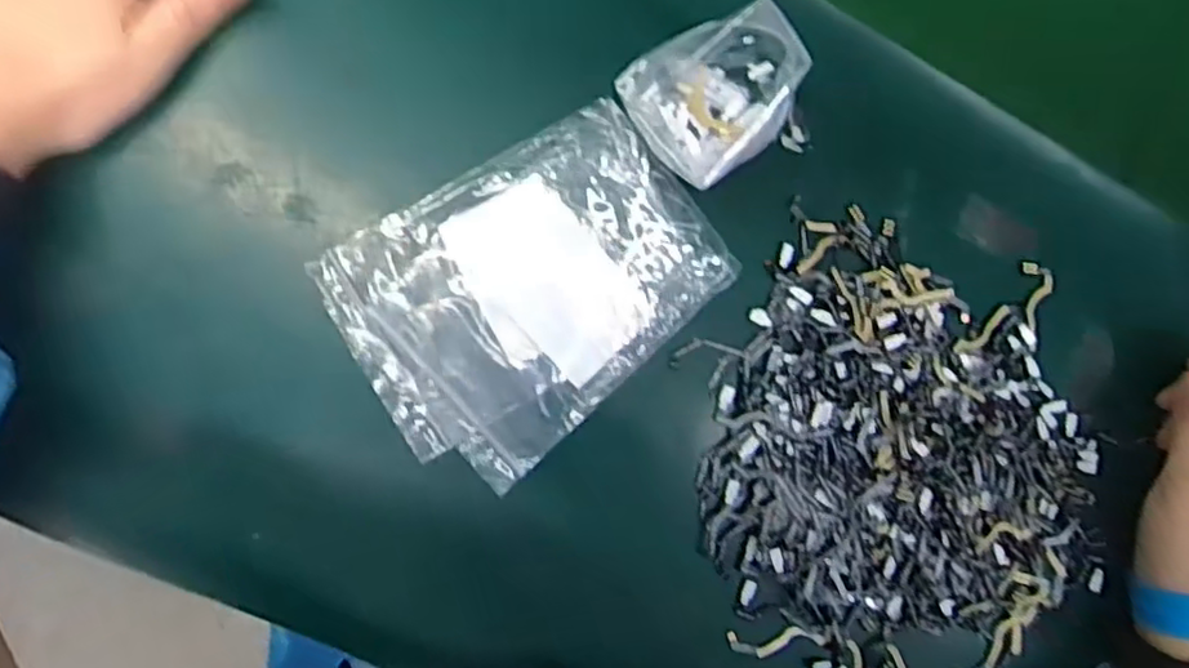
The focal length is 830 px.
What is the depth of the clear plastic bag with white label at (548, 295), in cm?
35.7
